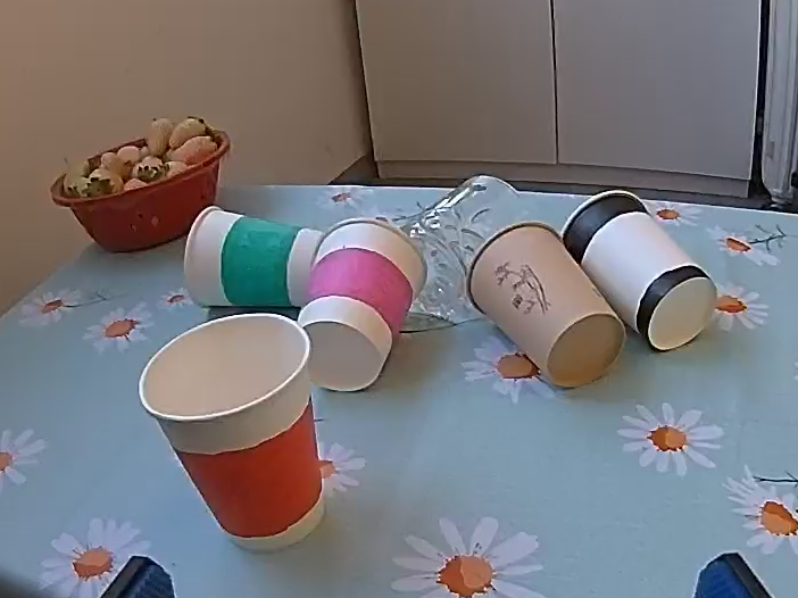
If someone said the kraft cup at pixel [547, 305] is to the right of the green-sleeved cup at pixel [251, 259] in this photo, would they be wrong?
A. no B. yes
A.
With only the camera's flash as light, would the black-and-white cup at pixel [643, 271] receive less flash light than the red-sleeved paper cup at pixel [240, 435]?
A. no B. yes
B.
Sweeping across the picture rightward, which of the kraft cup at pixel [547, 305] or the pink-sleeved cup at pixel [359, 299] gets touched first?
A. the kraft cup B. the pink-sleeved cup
B.
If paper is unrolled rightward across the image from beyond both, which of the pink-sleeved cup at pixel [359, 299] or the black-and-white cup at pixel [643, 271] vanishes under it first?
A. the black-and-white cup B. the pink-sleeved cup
B.
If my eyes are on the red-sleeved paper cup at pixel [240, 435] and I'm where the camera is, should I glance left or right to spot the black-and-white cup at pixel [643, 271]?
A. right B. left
A.
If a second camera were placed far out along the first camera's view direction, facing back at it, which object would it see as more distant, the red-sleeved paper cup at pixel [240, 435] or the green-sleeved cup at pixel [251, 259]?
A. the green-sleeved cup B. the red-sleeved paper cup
B.
